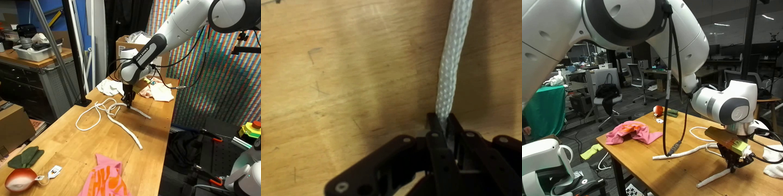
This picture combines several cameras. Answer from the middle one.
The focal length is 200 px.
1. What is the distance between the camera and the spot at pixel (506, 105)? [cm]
16
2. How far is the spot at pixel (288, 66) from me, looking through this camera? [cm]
17
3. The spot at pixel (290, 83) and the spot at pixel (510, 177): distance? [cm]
16
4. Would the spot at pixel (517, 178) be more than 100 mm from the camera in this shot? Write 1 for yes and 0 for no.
0
